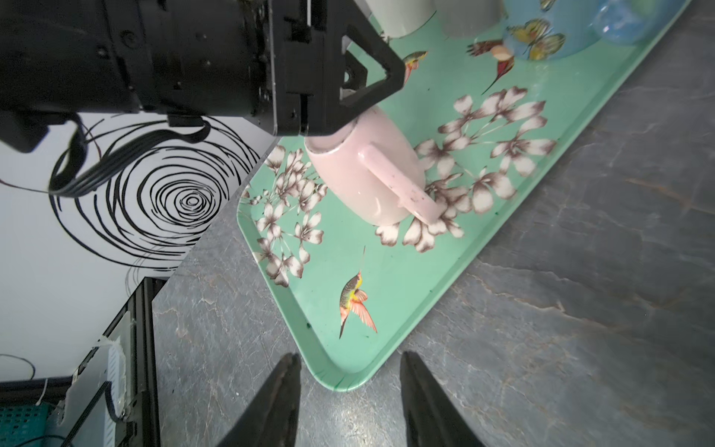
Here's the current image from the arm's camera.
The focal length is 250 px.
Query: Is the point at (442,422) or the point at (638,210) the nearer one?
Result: The point at (442,422) is the nearer one.
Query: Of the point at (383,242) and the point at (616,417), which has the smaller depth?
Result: It looks like the point at (616,417) is nearer.
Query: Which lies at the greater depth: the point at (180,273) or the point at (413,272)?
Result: It would be the point at (180,273).
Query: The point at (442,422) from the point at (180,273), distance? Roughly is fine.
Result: I get 500mm.
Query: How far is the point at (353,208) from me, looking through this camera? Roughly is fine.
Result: Roughly 220mm.
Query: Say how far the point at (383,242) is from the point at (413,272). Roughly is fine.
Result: The distance is about 40mm.
